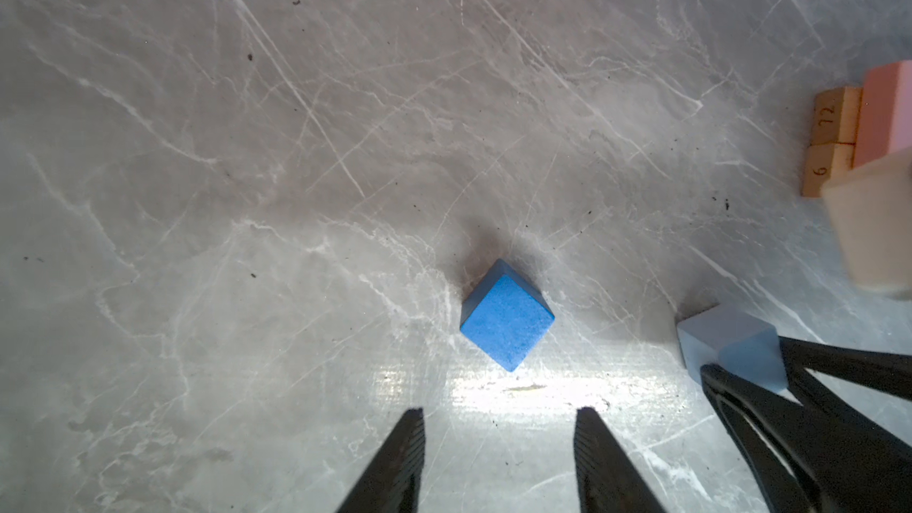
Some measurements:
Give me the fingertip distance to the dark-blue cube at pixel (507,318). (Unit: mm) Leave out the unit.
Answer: 58
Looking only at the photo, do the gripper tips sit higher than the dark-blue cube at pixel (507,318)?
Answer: no
